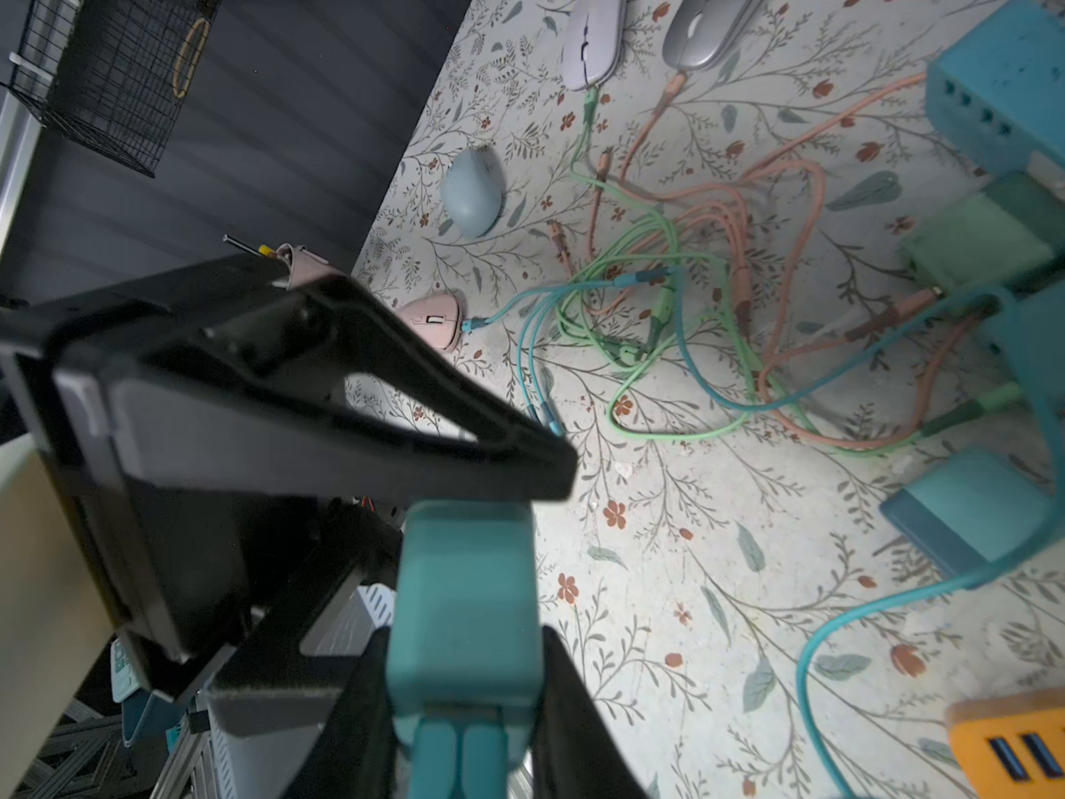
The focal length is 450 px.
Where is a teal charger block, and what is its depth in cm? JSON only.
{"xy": [462, 595], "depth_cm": 8.3}
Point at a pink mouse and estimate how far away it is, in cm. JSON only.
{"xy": [434, 320], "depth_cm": 47.3}
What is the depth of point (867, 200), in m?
0.262
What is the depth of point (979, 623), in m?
0.200
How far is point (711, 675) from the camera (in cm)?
26.3
